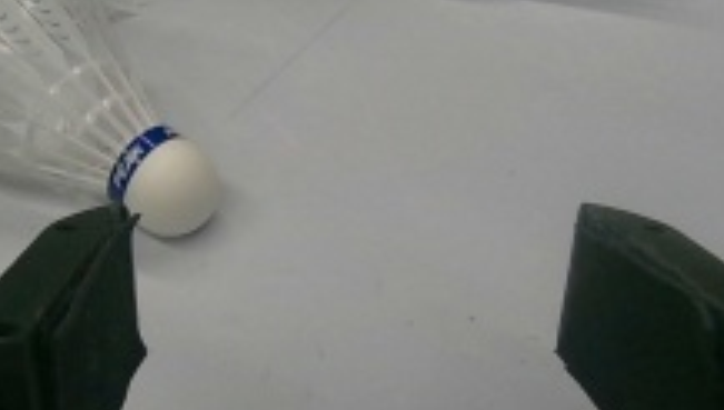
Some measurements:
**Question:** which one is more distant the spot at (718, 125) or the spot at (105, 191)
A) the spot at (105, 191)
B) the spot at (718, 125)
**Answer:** B)

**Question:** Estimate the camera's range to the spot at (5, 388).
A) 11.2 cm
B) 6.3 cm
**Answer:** B)

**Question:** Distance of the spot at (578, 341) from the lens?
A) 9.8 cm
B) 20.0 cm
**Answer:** A)

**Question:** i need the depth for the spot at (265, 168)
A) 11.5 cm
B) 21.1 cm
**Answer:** B)

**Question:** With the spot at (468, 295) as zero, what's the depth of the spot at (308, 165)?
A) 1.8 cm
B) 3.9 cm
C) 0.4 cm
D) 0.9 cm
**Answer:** B)

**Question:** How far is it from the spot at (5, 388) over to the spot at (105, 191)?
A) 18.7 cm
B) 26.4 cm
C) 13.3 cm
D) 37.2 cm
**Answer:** C)

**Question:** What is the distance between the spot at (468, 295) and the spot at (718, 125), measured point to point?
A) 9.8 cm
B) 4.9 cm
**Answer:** A)

